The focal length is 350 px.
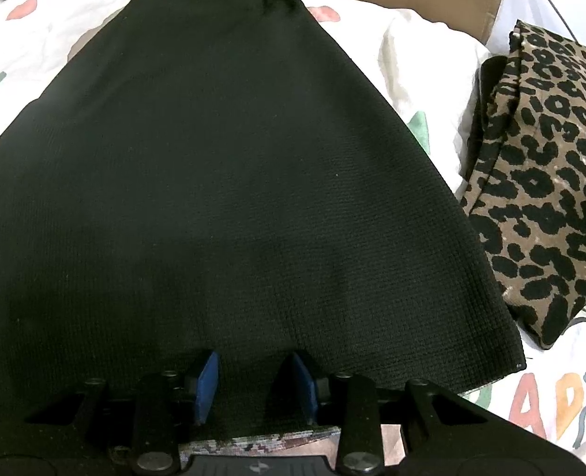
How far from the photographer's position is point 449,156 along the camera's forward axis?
234 millimetres

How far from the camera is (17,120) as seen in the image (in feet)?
0.729

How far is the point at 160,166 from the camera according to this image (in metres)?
0.209

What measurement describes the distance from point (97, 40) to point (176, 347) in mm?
321

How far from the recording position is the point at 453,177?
0.220 metres

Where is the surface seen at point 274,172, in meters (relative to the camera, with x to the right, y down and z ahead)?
(-0.011, -0.039, 0.206)

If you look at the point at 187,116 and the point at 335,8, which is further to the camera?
the point at 335,8

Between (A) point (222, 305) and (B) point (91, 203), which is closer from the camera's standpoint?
(A) point (222, 305)

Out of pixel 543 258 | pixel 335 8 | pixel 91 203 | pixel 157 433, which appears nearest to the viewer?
pixel 157 433

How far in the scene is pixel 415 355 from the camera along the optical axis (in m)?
0.149

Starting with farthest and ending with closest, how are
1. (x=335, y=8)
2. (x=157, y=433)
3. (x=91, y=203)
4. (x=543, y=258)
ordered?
1. (x=335, y=8)
2. (x=91, y=203)
3. (x=543, y=258)
4. (x=157, y=433)

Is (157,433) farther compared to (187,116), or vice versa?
(187,116)

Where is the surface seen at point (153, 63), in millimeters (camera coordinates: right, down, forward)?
(-119, -160, 268)

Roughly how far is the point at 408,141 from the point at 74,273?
213 mm

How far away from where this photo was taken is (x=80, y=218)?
18.7cm

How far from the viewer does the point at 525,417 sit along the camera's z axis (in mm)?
141

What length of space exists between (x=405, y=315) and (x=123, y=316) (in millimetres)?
140

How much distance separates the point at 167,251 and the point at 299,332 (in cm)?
8.2

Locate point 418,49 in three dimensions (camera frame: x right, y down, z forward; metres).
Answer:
(0.132, -0.196, 0.305)

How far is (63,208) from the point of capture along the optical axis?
191 mm

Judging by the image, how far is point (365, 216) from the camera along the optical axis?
0.187 m

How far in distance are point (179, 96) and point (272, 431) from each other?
0.237m
